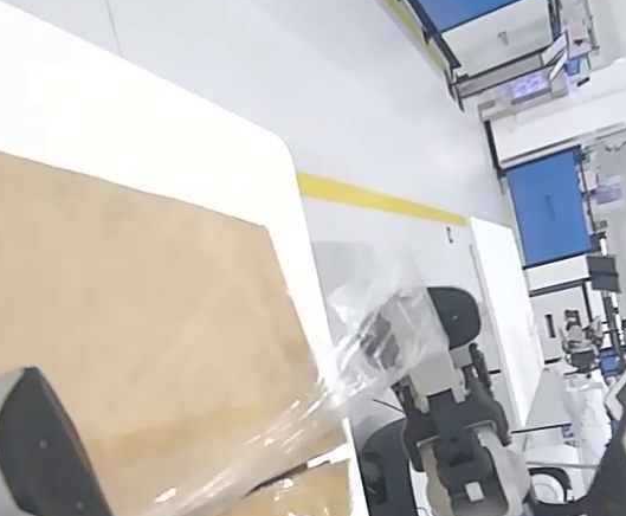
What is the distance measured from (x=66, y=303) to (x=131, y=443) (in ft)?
0.155

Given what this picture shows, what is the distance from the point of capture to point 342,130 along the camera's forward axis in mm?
2825

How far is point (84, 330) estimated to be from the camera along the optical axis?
0.175m

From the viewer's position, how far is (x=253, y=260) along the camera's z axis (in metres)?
0.276

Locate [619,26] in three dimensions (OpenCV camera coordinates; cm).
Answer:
(338.4, -254.9, 662.8)

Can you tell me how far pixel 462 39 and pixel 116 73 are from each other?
537.1 cm

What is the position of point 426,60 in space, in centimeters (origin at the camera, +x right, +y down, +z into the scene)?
(91.1, -154.6, 486.9)

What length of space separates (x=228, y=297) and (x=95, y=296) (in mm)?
72

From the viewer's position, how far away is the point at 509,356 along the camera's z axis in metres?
1.557

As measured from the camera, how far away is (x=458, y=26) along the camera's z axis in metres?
5.077

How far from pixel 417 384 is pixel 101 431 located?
0.458ft

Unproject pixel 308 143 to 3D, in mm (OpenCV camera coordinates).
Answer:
(-15, -450, 2431)

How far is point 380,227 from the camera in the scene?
9.698 ft

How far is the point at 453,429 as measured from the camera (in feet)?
0.797

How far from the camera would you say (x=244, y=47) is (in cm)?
214.0

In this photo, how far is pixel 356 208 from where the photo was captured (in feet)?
8.951

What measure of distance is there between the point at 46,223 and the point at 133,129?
0.327m

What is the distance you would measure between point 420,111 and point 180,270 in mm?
4312
